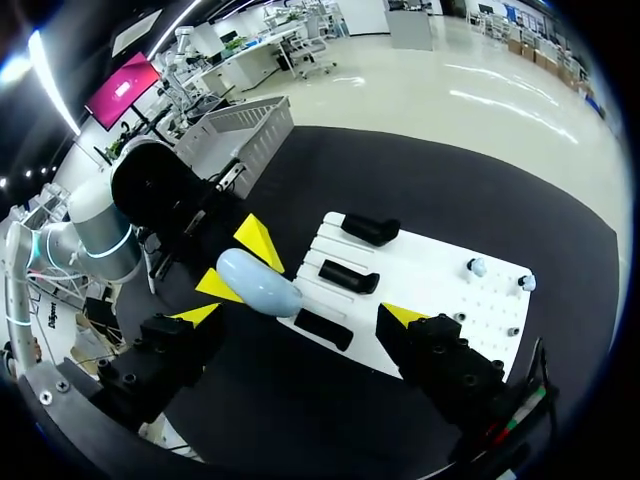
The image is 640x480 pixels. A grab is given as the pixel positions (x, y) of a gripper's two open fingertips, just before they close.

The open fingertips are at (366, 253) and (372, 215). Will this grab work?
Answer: Yes

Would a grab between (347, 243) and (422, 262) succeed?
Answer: No

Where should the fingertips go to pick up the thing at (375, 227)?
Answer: [[364, 251], [377, 217]]

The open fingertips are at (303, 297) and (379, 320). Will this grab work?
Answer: No

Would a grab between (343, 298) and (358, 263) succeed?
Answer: Yes

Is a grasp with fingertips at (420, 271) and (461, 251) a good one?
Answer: No

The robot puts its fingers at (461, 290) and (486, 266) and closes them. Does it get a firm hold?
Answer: Yes

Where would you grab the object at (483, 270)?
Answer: [[452, 284], [488, 264]]

